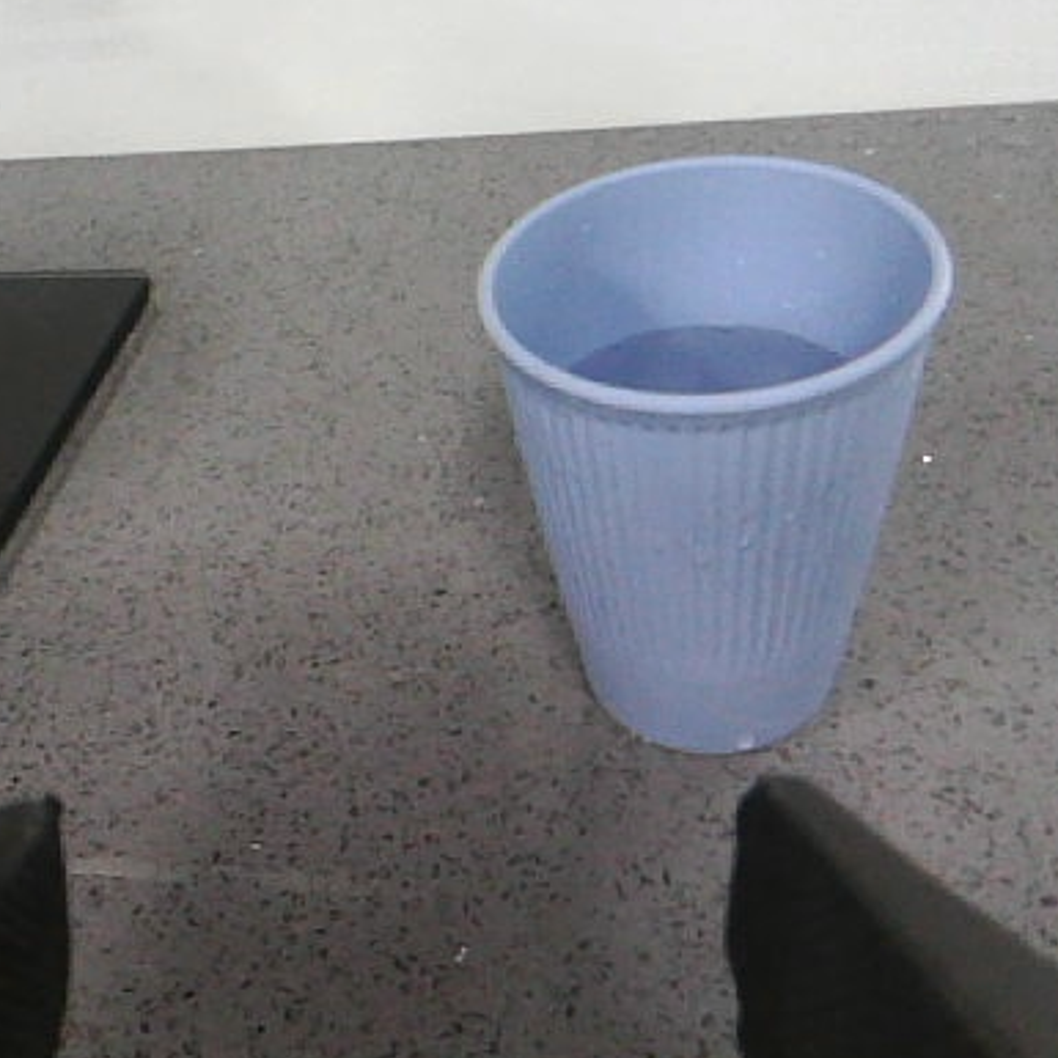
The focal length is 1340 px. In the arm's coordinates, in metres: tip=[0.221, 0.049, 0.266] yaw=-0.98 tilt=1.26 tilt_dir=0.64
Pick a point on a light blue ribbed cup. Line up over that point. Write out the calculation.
Light blue ribbed cup: at (710, 520)
Going straight down, the gripper lands: below the picture
Error right in the picture ≈ 0.045 m
Error up in the picture ≈ 0.108 m
Picture right, in the arm's axes = (cos(yaw), sin(yaw)) = (cos(-0.98), sin(-0.98)) = (0.557, -0.830)
Picture up, in the arm's axes = (-sin(yaw), cos(yaw)) = (0.830, 0.557)
Move = error right * picture right + error up * picture up = 0.045 * (0.557, -0.830) + 0.108 * (0.830, 0.557) = (0.115, 0.023) m
Goal = tip + move = (0.221, 0.049) + (0.115, 0.023) = (0.336, 0.072) m
Length of the move = sqrt(0.115^2 + 0.023^2) = 0.117 m
Already lined up (within 0.02 m)? 0.117 >= 0.02, so no
